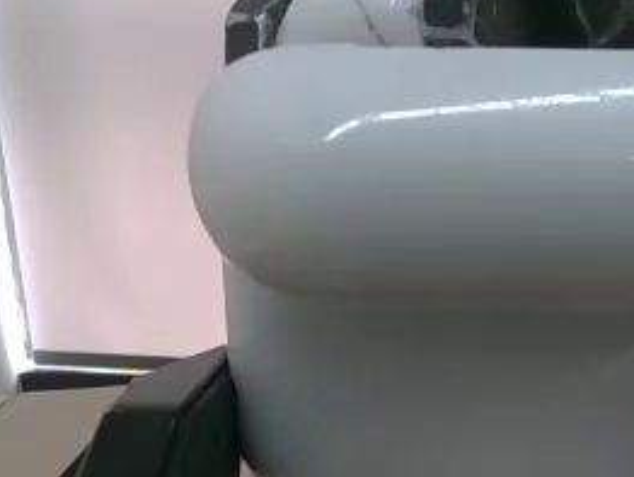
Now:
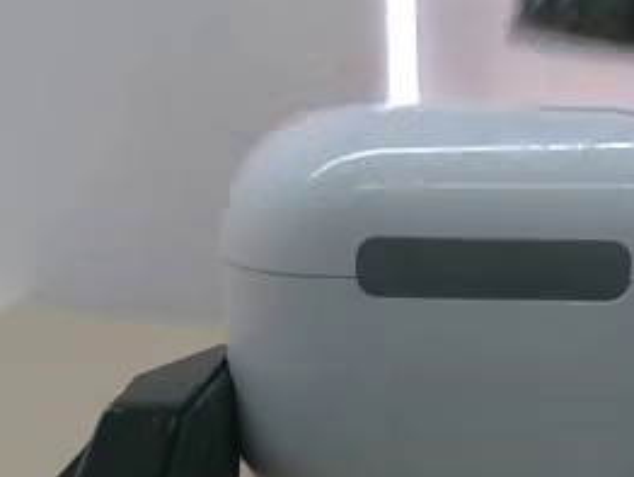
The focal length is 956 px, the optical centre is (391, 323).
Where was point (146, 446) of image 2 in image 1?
on the gripper
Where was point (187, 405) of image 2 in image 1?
on the gripper
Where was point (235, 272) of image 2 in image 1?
moved
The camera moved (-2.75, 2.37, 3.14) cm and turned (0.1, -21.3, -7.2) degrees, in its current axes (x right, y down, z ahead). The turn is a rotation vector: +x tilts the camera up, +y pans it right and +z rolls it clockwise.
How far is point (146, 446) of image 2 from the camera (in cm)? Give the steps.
Match in image 1: it moves with the camera, so can't triangulate
Depth ≈ 7.7 cm
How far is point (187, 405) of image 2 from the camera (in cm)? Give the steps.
Match in image 1: it moves with the camera, so can't triangulate
Depth ≈ 8.5 cm
